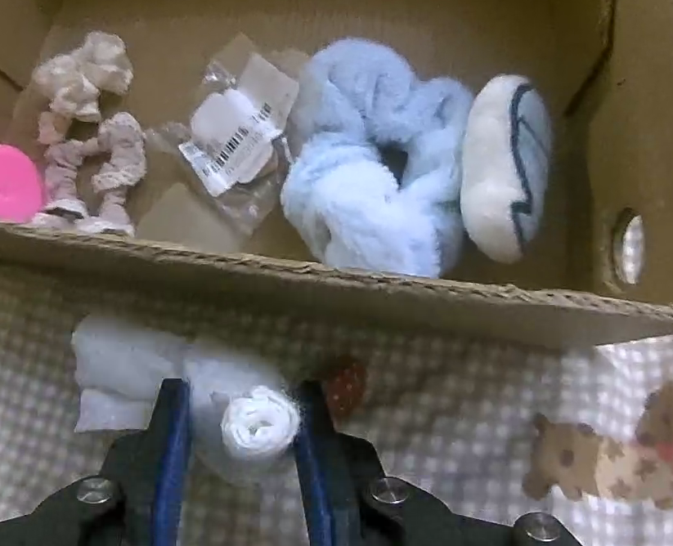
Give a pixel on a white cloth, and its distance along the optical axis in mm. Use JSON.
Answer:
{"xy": [125, 374], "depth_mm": 121}

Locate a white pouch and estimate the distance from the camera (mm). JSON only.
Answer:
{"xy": [505, 166], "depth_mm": 147}

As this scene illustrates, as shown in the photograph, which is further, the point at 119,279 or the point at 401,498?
the point at 119,279

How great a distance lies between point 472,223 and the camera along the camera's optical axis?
15.3cm

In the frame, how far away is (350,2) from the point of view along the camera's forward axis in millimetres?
215

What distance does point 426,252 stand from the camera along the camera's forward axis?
0.15 meters

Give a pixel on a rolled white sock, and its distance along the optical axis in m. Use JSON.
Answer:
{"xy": [260, 427], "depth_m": 0.101}

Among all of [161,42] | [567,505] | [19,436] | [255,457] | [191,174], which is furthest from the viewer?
[161,42]

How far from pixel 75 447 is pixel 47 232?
102mm

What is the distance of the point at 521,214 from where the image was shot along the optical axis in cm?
14.5

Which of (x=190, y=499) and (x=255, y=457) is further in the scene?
(x=190, y=499)

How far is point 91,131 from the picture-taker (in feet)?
0.69

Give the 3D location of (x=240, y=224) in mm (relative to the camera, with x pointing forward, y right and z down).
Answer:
(188, -36, -18)

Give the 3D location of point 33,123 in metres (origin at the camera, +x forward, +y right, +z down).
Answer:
(0.218, -0.153, -0.079)

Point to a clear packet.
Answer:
(240, 137)

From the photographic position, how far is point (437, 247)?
0.519ft

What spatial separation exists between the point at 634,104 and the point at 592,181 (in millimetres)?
38

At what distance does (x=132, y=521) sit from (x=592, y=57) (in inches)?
7.73

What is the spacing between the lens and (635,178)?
0.13 m

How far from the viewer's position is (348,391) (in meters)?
0.17

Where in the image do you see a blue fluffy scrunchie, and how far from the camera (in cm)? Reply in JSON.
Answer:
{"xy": [370, 170], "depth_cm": 15.6}

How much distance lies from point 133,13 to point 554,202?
225mm
